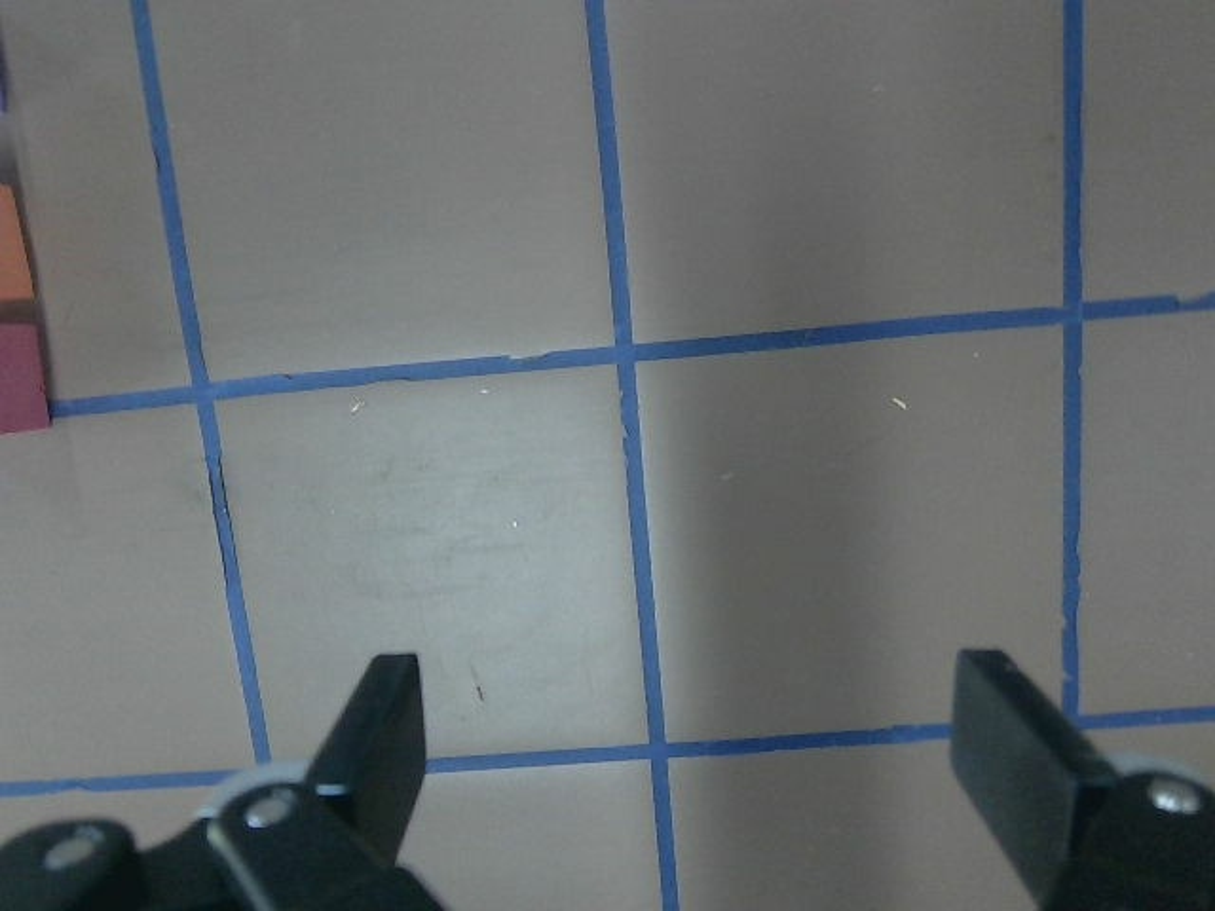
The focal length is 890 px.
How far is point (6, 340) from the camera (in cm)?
49.0
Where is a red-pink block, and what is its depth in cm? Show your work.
Pixel: (23, 380)
Edge pixels: (24, 323), (24, 429)
Size in pixels = 429 - 323 = 106 px
Actual size ~ 6.0 cm
Depth = focal length * actual size / size in pixels = 890 * 6.0 / 106 = 50.4 cm
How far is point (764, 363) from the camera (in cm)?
48.9
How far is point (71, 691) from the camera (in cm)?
54.3
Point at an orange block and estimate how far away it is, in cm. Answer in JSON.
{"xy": [14, 264], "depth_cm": 49.2}
